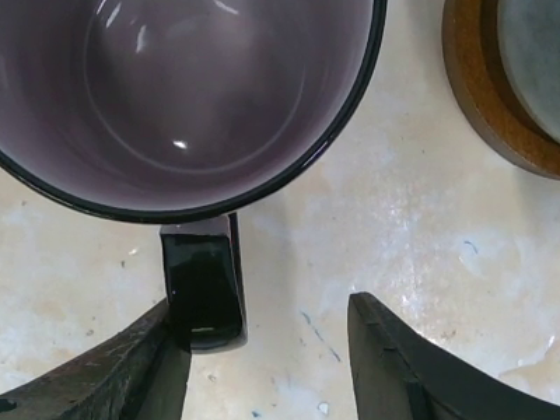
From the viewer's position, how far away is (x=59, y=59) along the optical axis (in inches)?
6.19

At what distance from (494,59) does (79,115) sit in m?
0.136

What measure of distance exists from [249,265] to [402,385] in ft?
0.391

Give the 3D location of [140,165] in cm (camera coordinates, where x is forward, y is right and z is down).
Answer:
(17.8, -4.5, -1.4)

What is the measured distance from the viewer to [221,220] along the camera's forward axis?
116 mm

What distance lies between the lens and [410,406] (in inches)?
3.20

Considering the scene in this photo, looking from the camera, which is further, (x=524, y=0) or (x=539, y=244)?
(x=539, y=244)

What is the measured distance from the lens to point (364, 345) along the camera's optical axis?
0.121 meters

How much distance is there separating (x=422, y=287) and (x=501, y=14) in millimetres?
97

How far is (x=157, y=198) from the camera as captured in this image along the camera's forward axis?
0.382 feet

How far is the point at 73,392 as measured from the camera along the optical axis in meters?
0.081

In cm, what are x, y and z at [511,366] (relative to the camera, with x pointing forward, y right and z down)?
(20.9, 9.0, 6.1)

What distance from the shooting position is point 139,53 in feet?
0.606

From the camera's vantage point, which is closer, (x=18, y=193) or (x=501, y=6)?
(x=501, y=6)

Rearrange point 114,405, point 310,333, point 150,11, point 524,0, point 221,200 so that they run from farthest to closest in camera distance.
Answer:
point 310,333 > point 150,11 > point 524,0 > point 221,200 > point 114,405

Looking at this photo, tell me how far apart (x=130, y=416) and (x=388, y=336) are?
0.051 metres

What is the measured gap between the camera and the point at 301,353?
0.671 feet

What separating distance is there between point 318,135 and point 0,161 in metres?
0.060

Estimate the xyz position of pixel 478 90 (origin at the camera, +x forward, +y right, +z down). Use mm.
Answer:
(189, 68, -41)

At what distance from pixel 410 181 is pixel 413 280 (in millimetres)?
37

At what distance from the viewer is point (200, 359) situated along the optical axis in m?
0.203

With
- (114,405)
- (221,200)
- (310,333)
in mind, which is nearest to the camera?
(114,405)

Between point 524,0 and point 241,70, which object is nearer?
point 524,0
